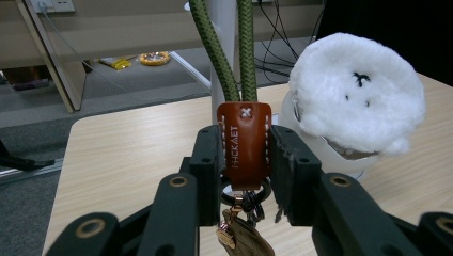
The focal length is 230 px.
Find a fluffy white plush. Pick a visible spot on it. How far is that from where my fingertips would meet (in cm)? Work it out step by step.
Where the fingertips would meet: at (246, 143), depth ≈ 11.4 cm
Fluffy white plush: at (355, 98), depth ≈ 25.6 cm
Ahead = object depth − fingertip depth = 25.6 − 11.4 = 14.2 cm
Right of the fingertips ≈ 13.3 cm
Down from the fingertips ≈ -4.0 cm
Distance = √(ahead² + right² + down²) = √(14.2² + 13.3² + (-4.0)²) = 19.9 cm
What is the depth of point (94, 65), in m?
1.878
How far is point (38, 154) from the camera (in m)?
1.151
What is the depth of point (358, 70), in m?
0.260
